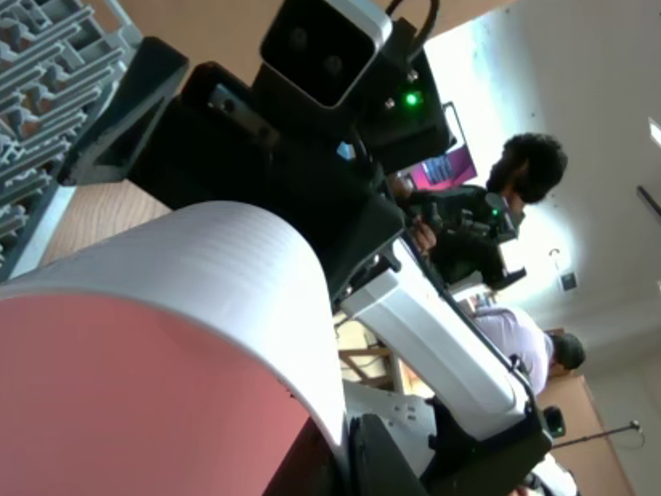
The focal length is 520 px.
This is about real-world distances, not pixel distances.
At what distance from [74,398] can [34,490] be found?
0.020m

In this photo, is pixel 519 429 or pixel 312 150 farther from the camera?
pixel 519 429

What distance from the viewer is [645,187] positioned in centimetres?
416.3

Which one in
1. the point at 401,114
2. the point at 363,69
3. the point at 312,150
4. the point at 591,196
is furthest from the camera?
the point at 591,196

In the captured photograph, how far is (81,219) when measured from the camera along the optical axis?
1.977 feet

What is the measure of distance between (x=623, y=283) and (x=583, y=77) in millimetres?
2033

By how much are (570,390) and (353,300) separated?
16.576 ft

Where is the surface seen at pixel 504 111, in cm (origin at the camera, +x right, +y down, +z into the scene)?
(128.2, -100.2, 382.0)

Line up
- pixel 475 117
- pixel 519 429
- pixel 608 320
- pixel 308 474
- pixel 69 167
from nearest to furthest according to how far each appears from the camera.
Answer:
pixel 308 474
pixel 69 167
pixel 519 429
pixel 475 117
pixel 608 320

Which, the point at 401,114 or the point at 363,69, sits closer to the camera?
the point at 363,69

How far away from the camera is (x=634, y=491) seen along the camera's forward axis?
4180 mm

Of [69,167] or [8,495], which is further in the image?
[69,167]

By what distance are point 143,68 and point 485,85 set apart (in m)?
3.871

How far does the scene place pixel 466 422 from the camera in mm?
417

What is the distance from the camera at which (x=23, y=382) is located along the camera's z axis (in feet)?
0.351

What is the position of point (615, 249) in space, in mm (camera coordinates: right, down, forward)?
(2493, 14, 4501)

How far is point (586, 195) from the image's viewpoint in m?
4.204

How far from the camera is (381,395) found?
462 mm

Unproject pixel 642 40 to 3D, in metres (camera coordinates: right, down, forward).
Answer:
(2.152, -1.426, 3.545)

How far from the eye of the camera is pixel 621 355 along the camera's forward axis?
4.979 meters

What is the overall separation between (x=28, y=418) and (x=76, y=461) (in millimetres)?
16

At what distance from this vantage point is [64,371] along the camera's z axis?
11.7cm

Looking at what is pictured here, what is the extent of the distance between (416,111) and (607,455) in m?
4.978
